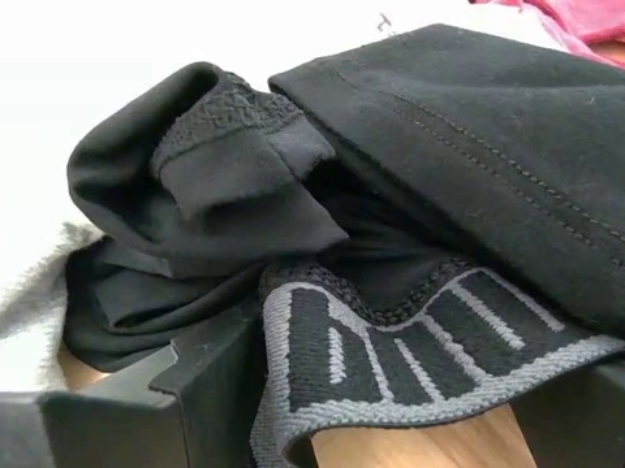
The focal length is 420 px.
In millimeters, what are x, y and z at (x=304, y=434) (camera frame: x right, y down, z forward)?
(-1, 29, 61)

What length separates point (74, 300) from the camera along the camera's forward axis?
0.451ft

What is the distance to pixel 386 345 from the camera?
0.253ft

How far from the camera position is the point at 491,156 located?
3.13 inches

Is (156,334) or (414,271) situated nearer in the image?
(414,271)

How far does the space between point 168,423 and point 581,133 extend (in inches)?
3.40

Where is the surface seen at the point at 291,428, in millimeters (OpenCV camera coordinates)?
(-3, 29, 62)

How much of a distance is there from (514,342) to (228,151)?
2.46 inches

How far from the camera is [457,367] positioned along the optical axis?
6.8cm

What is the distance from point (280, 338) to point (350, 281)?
0.078ft

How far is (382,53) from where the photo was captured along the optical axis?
111 mm

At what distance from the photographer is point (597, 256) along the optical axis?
0.068 metres

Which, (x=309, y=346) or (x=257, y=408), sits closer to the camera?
(x=309, y=346)

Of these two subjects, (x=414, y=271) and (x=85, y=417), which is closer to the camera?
(x=85, y=417)

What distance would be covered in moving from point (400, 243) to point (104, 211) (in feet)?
0.207

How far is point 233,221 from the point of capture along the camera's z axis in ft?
0.287

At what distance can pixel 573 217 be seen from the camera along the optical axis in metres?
0.071
